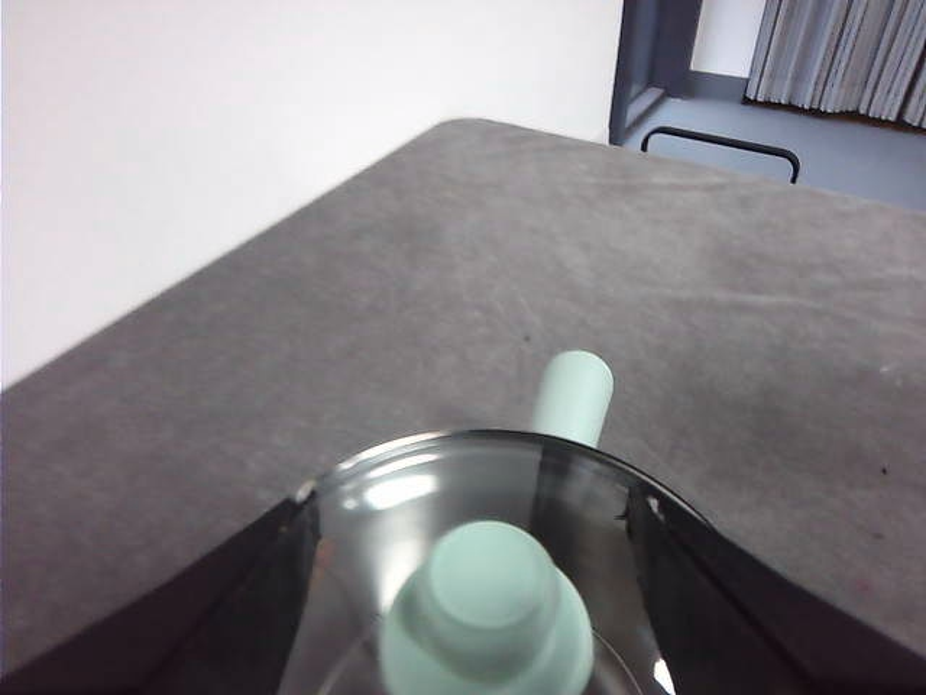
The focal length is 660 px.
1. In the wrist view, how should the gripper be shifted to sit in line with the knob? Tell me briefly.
Adjust 0.1 inches to the right and 1.2 inches down.
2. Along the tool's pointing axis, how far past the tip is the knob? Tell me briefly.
0.3 inches more.
